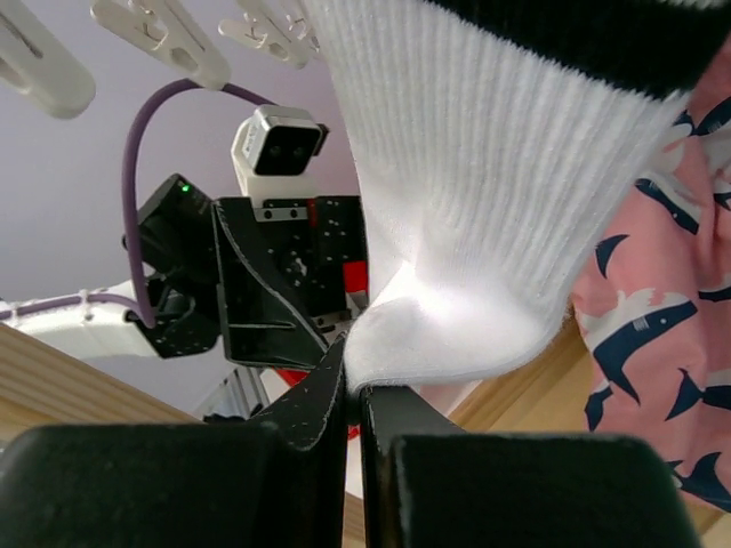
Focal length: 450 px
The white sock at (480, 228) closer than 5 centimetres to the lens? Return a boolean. False
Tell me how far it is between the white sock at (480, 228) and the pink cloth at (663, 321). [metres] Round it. 0.34
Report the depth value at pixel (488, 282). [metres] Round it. 0.11
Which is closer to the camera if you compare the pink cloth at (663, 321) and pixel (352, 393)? pixel (352, 393)
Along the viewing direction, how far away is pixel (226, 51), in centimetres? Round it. 68
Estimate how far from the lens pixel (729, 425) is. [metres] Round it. 0.33
